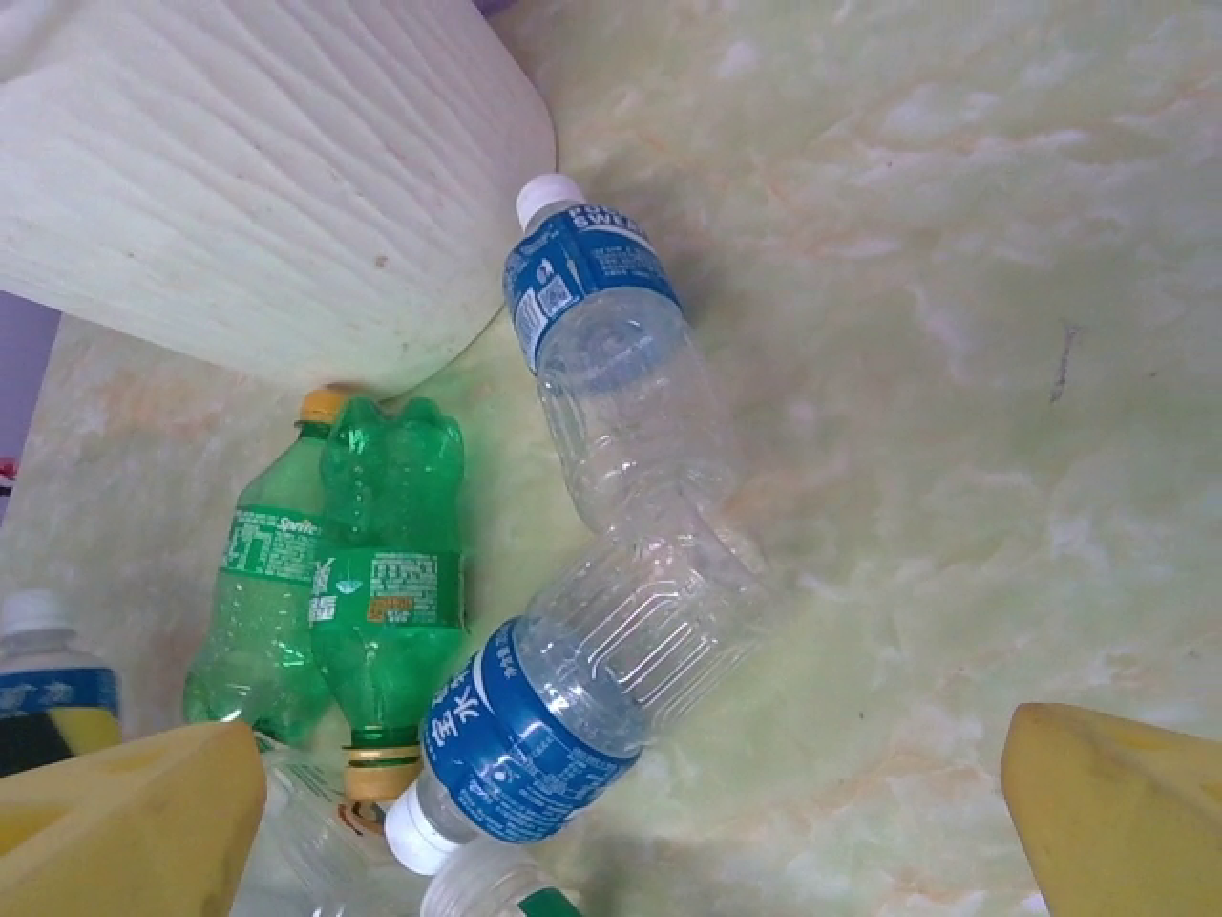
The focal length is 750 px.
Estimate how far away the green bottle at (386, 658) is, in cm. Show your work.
Physical span ≈ 15.3 cm
Edge pixels: (386, 415), (386, 799)
Span in pixels = 799 - 415 = 384 px
Depth = focal length * physical span / span in pixels = 750 * 15.3 / 384 = 29.9 cm
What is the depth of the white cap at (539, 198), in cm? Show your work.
Physical span ≈ 2.6 cm
Edge pixels: (517, 209), (573, 183)
Span in pixels = sqrt((573 - 517)^2 + (209 - 183)^2) = 62 px
Depth = focal length * physical span / span in pixels = 750 * 2.6 / 62 = 31.5 cm
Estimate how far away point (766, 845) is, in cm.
24.0
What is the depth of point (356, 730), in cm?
29.1
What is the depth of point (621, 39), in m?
0.390
